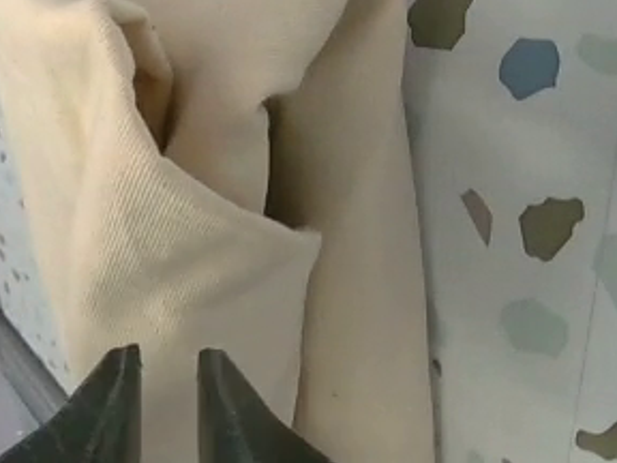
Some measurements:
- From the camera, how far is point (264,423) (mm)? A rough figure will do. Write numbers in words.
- one hundred five millimetres
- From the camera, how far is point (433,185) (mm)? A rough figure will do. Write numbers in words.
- two hundred fifteen millimetres
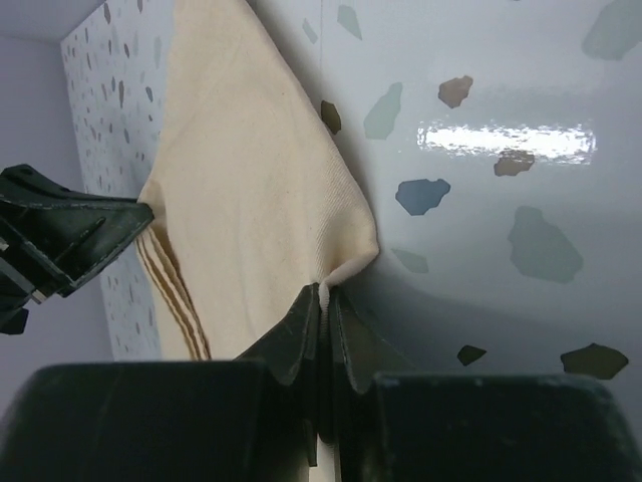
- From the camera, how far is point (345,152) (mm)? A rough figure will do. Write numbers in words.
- one hundred forty millimetres
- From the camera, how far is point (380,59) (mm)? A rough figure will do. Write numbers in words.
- one hundred twenty-one millimetres
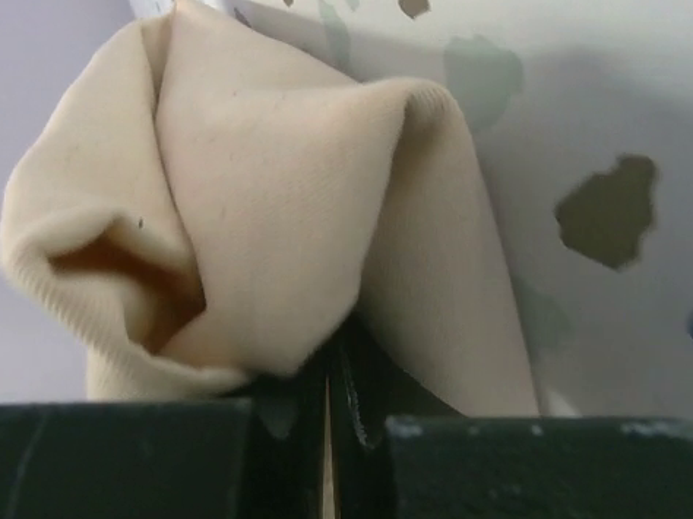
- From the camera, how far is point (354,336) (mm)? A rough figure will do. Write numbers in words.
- one hundred eleven millimetres
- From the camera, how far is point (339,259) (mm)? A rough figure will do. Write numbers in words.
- ninety-four millimetres
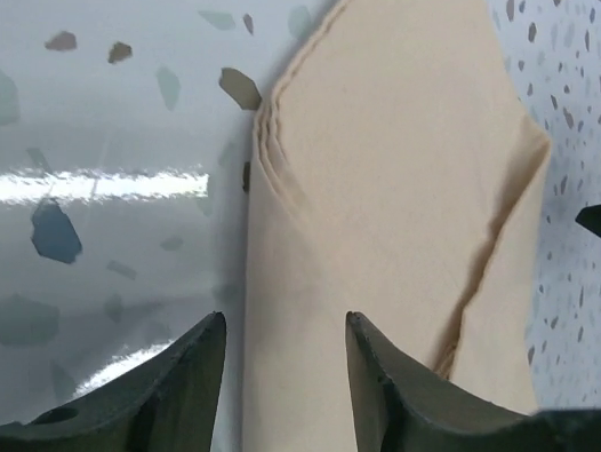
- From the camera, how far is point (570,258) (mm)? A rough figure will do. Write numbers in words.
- four hundred thirty-seven millimetres
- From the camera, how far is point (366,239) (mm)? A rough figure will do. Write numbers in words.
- two hundred twenty-one millimetres
